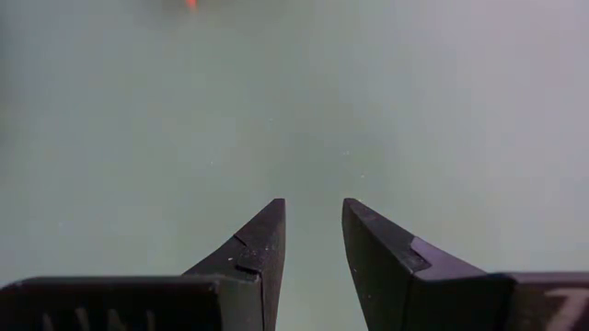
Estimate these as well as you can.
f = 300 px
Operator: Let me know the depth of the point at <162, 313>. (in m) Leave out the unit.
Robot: 0.035
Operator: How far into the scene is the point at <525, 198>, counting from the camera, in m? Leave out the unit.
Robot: 0.199
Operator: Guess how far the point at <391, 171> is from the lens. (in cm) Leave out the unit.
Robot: 19.7
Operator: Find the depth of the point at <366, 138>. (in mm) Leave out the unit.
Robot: 199
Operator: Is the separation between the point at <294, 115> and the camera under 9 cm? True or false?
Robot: False
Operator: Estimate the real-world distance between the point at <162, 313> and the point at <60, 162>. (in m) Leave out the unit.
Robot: 0.201
